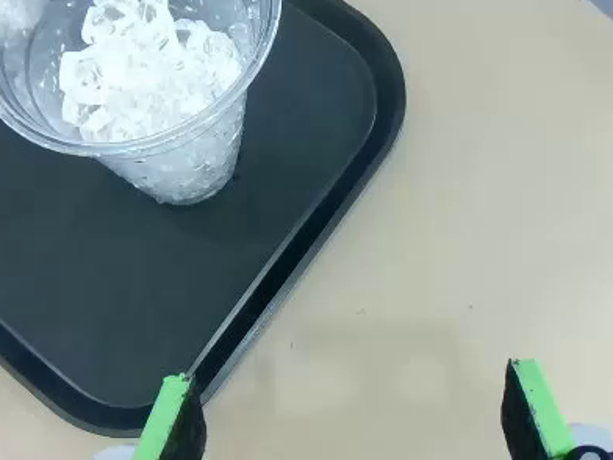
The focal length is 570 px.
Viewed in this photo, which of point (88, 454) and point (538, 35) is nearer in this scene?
point (88, 454)

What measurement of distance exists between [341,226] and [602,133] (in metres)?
0.159

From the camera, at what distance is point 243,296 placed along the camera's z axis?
0.280m

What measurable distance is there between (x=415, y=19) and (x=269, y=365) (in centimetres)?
20.2

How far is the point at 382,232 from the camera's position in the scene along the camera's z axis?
284mm

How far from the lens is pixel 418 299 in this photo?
0.916 feet

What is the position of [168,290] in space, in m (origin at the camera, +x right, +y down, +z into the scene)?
(-0.070, 0.031, 0.281)

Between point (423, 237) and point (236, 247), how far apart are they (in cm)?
9.4

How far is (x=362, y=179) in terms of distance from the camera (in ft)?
0.943

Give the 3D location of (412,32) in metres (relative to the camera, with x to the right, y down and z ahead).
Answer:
(0.059, -0.109, 0.300)

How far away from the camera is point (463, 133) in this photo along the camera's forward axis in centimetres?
29.1

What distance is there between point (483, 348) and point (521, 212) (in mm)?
73

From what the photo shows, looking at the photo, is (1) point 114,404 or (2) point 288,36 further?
(2) point 288,36

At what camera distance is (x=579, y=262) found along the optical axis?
0.923 feet

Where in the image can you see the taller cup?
(146,50)

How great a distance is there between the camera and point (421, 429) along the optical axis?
269 millimetres

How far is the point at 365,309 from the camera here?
27.9cm
